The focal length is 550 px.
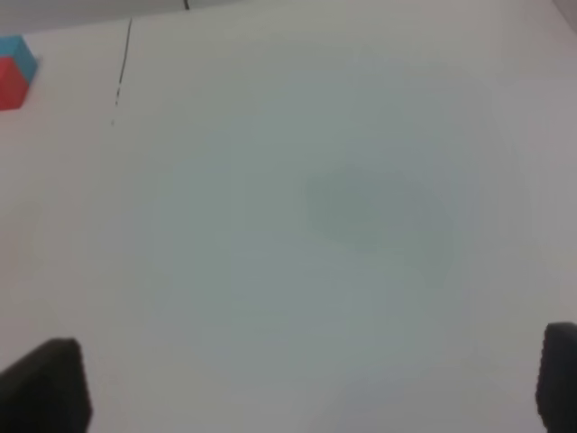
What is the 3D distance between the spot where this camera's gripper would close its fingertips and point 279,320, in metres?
0.282

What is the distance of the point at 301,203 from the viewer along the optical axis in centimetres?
46.7

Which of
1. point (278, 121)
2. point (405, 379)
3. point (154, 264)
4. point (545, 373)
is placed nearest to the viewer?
point (545, 373)

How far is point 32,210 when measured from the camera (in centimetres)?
48.8

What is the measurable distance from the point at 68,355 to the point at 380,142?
16.73 inches

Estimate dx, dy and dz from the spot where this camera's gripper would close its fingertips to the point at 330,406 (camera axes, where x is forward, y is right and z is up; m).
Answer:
(0.236, 0.023, -0.092)

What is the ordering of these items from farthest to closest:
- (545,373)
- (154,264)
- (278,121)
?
(278,121) > (154,264) > (545,373)

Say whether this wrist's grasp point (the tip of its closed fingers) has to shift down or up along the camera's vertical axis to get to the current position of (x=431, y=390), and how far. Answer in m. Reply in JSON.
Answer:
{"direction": "down", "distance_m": 0.081}

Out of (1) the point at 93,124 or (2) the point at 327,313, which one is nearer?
(2) the point at 327,313

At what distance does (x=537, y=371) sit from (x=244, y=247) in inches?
8.92

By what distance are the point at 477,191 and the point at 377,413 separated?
20.7 cm

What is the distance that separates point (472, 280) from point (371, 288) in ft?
0.242

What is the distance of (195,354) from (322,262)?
0.117m

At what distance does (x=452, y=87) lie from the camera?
1.787 ft

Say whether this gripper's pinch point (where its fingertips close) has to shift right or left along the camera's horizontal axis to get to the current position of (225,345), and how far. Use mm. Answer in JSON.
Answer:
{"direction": "left", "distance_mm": 48}

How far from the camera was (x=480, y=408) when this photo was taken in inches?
13.65

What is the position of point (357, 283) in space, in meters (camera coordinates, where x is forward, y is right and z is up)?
(0.412, 0.050, -0.050)

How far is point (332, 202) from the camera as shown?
0.464m

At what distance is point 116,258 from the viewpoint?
0.447 m

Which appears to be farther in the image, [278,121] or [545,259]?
[278,121]

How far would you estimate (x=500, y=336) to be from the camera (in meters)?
0.376

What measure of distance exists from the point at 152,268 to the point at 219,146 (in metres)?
0.143

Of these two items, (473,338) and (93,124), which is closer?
(473,338)

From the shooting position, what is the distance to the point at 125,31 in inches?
26.05

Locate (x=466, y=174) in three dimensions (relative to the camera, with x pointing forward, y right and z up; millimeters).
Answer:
(471, 150, 37)

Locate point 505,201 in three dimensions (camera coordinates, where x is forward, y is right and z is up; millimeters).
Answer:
(449, 174, 13)

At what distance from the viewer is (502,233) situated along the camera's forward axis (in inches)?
16.90
